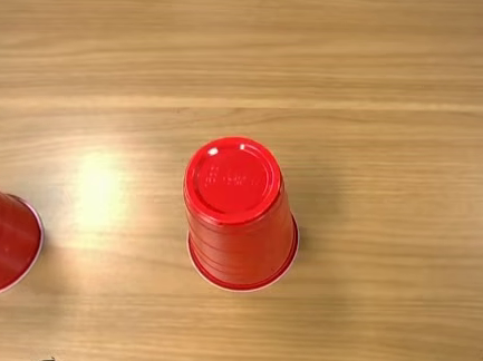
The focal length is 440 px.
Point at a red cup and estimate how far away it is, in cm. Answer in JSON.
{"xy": [241, 222], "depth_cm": 26.7}
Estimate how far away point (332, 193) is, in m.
0.397
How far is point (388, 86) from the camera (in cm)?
44.0
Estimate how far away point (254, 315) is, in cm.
35.8
